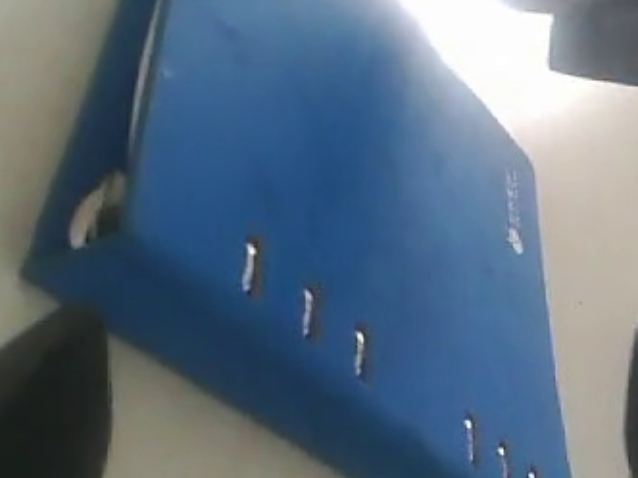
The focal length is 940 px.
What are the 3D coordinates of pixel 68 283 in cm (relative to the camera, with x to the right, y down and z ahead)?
(-4.2, 0.7, 16.4)

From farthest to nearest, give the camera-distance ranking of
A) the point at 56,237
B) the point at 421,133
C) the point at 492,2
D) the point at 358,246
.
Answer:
the point at 492,2, the point at 421,133, the point at 358,246, the point at 56,237

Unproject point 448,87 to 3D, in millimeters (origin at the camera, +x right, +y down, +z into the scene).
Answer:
(41, -48, 295)

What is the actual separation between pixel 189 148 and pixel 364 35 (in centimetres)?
9.4

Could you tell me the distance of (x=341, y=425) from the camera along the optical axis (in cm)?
20.3

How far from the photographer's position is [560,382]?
35.8 cm

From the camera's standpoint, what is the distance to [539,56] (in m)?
0.451

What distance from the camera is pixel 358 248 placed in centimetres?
21.4

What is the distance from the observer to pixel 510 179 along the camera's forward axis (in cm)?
31.9

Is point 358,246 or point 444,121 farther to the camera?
point 444,121

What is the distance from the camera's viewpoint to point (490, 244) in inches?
11.20

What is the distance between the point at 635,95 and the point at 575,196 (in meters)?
0.205

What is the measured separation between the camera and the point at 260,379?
0.188 meters

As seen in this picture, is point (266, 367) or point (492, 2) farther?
point (492, 2)

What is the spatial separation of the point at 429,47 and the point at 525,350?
0.098 m

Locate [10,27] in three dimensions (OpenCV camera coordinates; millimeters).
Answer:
(-56, -38, 175)

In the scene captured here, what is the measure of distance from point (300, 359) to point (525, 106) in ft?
0.857

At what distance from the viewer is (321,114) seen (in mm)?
217

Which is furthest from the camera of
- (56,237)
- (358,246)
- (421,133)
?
(421,133)

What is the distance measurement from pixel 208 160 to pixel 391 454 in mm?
81

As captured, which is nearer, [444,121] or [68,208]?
[68,208]

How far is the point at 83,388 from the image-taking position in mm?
110

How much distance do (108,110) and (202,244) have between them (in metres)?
0.031
